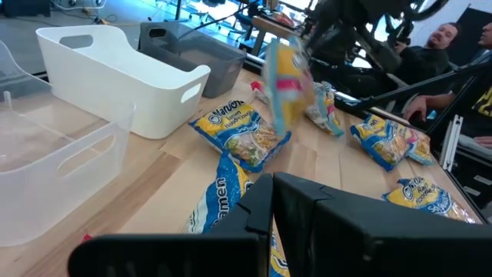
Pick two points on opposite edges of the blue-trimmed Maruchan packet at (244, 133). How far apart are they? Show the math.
Physical span ≈ 11.4 cm
Edges: (212, 111), (274, 155)
Span in pixels = √((274 - 212)² + (155 - 111)²) = 76 px
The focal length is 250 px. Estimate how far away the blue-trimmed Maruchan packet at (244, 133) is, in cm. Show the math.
Depth = focal length × physical span / span in pixels = 250 × 11.4 / 76 = 37.5 cm
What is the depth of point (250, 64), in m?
0.734
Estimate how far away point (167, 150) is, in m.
0.330
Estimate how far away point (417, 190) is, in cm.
36.8
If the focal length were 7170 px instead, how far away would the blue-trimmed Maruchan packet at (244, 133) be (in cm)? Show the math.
Depth = focal length × physical span / span in pixels = 7170 × 11.4 / 76 = 1075.5 cm
